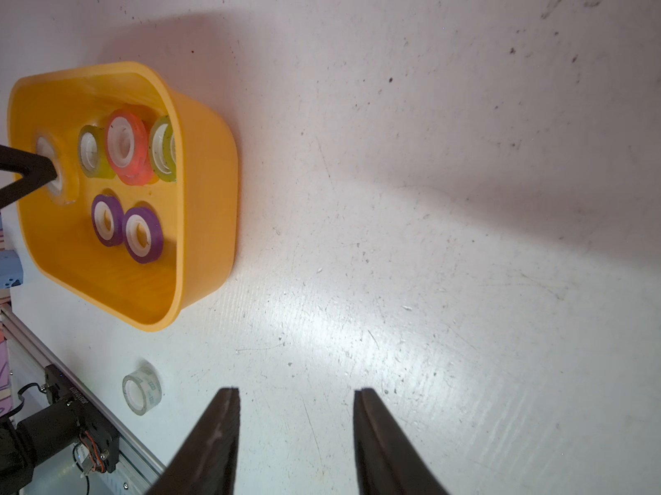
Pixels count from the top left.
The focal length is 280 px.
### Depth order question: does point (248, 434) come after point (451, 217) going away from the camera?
yep

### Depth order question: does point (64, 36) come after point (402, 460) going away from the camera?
yep

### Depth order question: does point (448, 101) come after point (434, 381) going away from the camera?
nope

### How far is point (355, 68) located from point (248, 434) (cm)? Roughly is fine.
29 cm

